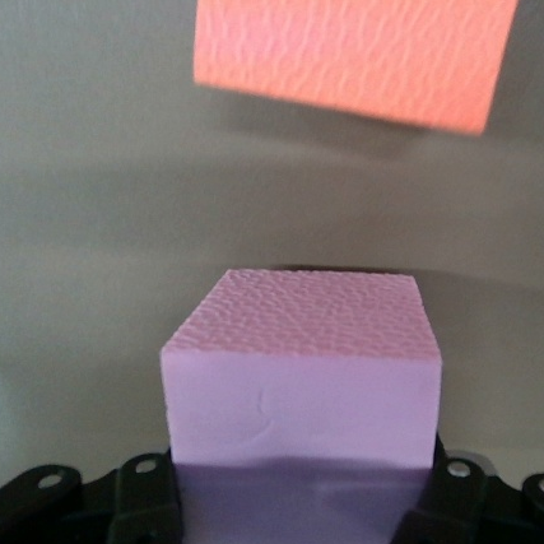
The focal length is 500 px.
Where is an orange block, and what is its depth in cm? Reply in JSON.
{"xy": [362, 27], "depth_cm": 11.0}
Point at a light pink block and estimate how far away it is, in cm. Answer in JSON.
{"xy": [300, 372], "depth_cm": 10.3}
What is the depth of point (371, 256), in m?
0.170
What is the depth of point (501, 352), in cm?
17.6
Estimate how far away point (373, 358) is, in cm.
10.2
